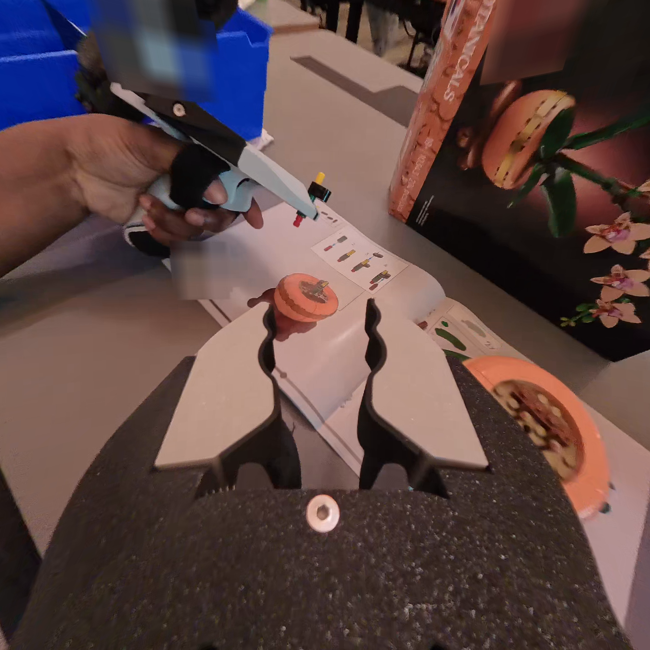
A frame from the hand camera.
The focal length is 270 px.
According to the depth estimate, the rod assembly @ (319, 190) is eighteen centimetres from the camera.
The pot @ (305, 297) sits twenty-four centimetres from the camera.
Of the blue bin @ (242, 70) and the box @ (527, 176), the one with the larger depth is the blue bin.
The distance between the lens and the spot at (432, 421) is seven centimetres.
